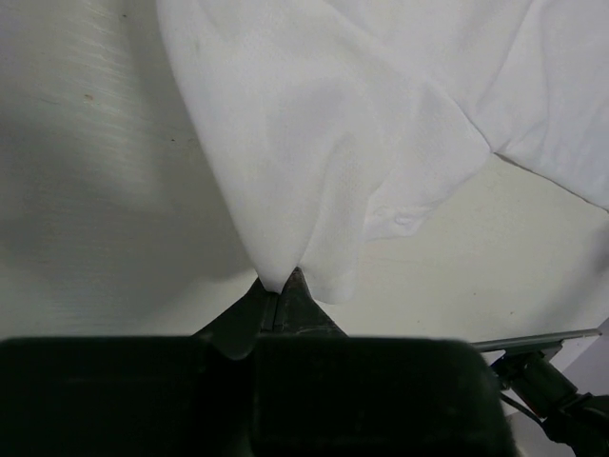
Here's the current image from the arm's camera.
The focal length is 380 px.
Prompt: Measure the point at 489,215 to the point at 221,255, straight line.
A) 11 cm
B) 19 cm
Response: B

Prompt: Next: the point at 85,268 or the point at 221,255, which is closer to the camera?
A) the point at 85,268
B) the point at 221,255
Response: A

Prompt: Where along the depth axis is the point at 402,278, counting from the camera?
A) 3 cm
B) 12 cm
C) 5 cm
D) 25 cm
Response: D

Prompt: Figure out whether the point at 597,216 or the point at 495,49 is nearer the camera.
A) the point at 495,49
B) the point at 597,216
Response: A

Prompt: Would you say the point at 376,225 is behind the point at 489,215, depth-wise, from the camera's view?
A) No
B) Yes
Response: A

